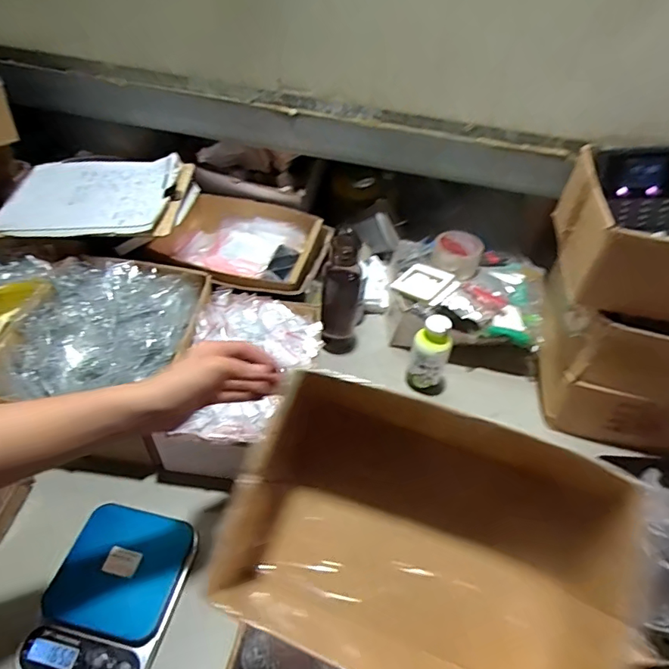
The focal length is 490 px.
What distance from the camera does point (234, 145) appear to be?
0.88 meters

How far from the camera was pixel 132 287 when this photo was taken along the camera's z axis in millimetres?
781

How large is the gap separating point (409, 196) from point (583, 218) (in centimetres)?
48.0

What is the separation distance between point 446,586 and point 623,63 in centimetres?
75.3

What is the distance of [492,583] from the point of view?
0.37 m

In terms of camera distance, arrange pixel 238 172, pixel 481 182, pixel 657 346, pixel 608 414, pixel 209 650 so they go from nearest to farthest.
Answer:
pixel 209 650, pixel 657 346, pixel 608 414, pixel 481 182, pixel 238 172

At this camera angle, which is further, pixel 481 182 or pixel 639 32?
pixel 481 182

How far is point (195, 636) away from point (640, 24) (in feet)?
3.26

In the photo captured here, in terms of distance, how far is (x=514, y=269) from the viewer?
0.95 metres

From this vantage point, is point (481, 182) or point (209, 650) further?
point (481, 182)

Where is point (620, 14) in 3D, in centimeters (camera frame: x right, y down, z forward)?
(39.3, -44.1, 67.3)

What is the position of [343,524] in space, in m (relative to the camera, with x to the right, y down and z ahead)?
(0.007, 0.151, 0.391)

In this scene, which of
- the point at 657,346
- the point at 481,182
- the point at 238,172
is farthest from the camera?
the point at 238,172

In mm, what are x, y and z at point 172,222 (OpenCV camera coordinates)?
(-266, -184, 806)

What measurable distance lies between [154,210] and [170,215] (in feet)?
0.09

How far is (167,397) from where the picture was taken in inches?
17.48

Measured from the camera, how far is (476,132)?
799 mm

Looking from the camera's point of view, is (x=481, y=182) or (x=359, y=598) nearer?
(x=359, y=598)

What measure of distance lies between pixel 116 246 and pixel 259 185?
287 millimetres

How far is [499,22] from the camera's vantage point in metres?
0.83

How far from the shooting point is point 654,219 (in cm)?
73.5

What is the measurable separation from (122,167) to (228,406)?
495 millimetres

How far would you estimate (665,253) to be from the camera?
0.59 meters
